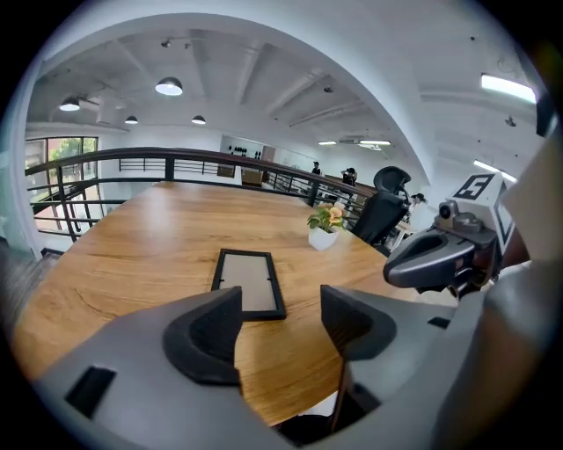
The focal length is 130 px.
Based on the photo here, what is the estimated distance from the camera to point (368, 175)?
434.8cm

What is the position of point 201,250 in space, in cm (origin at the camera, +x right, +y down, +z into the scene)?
(-17.7, 6.0, 26.5)

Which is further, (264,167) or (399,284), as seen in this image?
(264,167)

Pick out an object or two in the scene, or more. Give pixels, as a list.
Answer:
- dark railing [132,163]

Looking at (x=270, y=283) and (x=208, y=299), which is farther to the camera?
(x=270, y=283)

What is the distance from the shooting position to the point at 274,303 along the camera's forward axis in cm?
18.8

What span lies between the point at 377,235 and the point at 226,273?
0.973 metres

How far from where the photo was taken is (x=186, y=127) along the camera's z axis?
3.704 m

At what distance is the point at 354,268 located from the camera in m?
0.342

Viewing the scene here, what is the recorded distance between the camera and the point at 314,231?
382 millimetres

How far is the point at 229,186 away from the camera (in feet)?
3.053

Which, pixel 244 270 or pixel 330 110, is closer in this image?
pixel 244 270

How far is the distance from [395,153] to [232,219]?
557.7cm

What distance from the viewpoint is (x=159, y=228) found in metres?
0.280

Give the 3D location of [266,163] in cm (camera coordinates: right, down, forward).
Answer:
(-11.7, -47.0, 99.3)

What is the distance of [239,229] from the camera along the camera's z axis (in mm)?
388

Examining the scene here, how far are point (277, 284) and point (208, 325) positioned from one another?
0.186m

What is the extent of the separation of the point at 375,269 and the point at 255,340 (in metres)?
0.398
